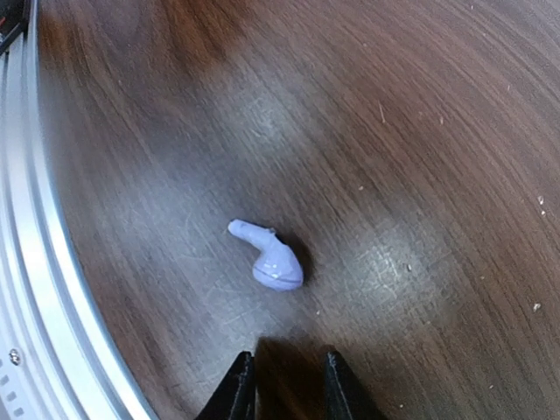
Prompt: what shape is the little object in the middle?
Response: it's a rounded bulb with a thin stem sticking out of one end.

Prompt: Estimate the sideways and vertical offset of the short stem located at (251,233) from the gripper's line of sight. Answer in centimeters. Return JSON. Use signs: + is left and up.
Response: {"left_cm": 1.3, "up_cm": 4.0}

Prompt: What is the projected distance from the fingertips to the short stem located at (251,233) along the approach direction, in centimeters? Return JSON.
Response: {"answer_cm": 2.4}

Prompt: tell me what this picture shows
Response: a small pale purple object with a bulb and stem lies on a dark wood-grain surface, with black gripper tips at the bottom and a curved silvery ribbed edge on the left.

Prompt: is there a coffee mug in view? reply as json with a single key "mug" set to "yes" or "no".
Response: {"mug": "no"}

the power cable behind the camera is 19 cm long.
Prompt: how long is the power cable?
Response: the power cable is 19 cm long.

